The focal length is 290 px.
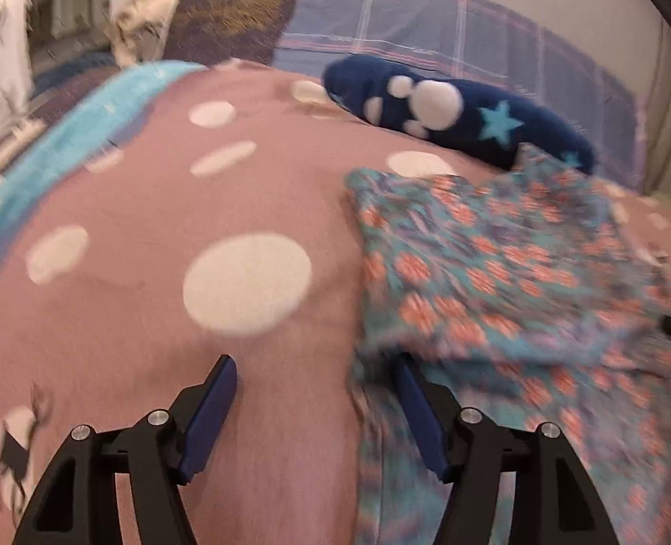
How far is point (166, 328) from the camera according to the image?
4.76 inches

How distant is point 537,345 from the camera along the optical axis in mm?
125

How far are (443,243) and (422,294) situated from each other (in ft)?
0.159

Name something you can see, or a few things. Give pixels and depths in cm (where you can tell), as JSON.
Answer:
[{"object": "teal strip", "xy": [34, 165]}, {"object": "pink dotted bedspread", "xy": [139, 241], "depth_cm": 16.8}]

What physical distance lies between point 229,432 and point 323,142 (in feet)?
0.872

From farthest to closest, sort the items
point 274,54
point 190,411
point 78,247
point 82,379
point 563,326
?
point 274,54
point 78,247
point 563,326
point 82,379
point 190,411

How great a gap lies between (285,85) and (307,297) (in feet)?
1.581

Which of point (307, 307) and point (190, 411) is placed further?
point (307, 307)

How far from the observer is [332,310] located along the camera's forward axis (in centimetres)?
13.6

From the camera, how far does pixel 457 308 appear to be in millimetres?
132

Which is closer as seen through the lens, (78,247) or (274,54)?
(78,247)

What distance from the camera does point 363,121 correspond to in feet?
1.160

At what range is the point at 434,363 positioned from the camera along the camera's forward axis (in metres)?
0.114

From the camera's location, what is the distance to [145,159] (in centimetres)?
27.0

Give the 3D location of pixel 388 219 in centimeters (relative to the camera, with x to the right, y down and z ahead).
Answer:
(3.2, -3.1, 17.2)

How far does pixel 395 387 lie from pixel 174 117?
1.482 ft

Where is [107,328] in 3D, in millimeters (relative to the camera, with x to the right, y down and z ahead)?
(-118, 28, 117)

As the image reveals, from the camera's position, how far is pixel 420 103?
0.288m
